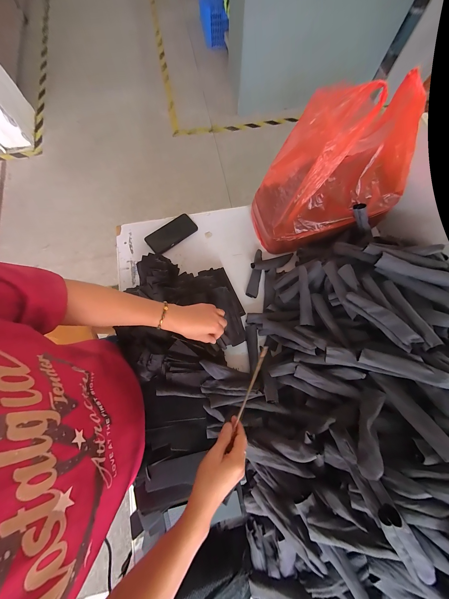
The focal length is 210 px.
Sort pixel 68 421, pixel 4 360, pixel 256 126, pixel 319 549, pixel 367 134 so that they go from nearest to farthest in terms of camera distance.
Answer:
pixel 4 360, pixel 68 421, pixel 319 549, pixel 367 134, pixel 256 126

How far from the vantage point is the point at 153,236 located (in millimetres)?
695

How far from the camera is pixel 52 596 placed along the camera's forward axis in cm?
17.3

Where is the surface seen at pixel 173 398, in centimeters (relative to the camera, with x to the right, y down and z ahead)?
(-13.2, 25.5, 54.3)

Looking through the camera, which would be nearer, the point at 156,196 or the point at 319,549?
the point at 319,549

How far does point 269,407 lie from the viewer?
0.508 m

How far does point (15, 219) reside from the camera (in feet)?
5.581

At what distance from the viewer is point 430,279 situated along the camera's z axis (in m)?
0.427

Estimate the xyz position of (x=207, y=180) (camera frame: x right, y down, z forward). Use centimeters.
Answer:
(-17.3, -118.0, 210.3)

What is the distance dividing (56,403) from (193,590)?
0.517m

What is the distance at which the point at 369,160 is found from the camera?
19.71 inches

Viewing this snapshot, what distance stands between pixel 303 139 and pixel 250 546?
886 mm

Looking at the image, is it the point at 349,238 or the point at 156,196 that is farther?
the point at 156,196

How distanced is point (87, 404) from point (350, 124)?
2.230 ft

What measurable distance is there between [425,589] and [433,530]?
0.303ft

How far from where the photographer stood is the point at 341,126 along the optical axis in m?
0.437

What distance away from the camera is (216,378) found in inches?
20.93

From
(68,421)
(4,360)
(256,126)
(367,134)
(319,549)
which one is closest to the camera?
(4,360)

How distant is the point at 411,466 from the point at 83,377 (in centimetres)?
51.6

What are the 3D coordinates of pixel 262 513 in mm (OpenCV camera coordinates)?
(77, 434, 429)

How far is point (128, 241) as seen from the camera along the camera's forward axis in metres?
0.697

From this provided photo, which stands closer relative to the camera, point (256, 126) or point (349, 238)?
point (349, 238)

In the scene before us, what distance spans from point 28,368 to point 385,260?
0.623 meters
